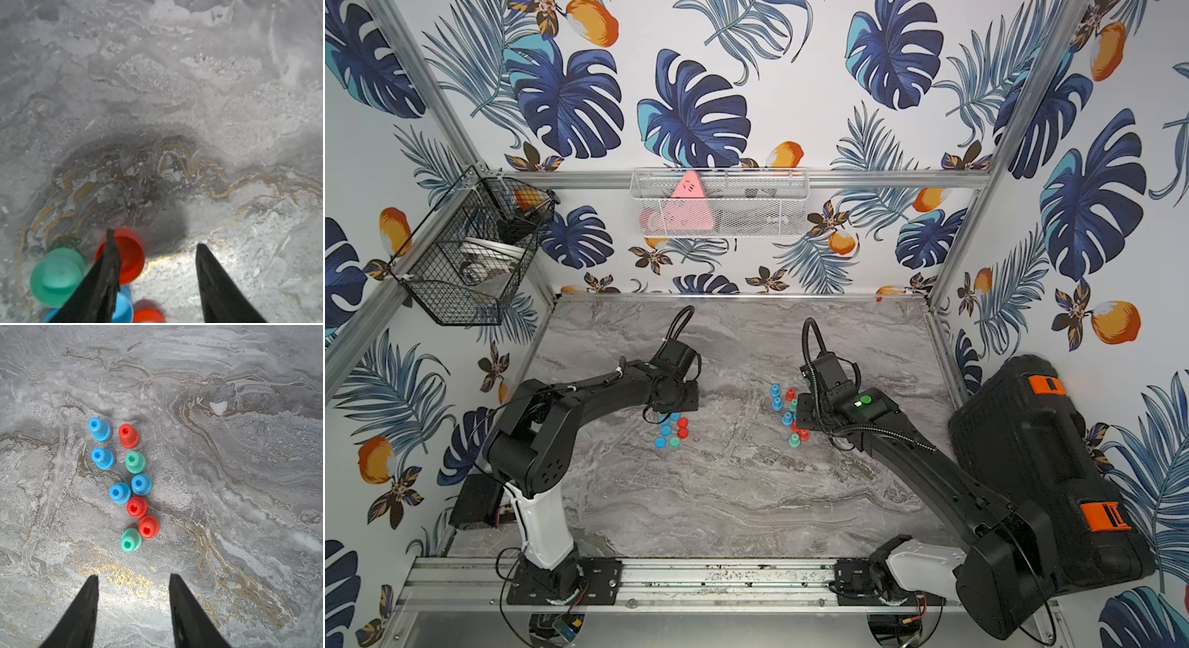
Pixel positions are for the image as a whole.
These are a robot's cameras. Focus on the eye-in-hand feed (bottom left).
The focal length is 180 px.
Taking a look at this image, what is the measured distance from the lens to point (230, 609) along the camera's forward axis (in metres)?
0.230

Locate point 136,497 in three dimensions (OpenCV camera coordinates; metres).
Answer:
(-0.034, 0.013, 0.227)

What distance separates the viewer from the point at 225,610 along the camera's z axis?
230 millimetres

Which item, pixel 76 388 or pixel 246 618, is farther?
pixel 76 388

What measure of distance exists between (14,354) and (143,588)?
1.274 feet

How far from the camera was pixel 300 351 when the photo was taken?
25.3cm

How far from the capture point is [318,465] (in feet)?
0.790

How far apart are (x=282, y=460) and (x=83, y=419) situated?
26.4 cm

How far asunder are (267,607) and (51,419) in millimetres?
362

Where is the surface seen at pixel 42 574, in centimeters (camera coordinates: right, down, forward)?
(-16.6, 11.5, 23.4)

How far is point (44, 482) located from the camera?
0.243 m

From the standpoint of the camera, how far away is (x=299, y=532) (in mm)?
235

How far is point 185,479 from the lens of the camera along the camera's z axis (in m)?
0.241

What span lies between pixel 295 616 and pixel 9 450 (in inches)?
16.73

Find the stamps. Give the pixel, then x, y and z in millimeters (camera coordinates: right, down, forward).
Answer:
(136, 507), at (-31, 23, 214)

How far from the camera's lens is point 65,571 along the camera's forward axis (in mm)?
234
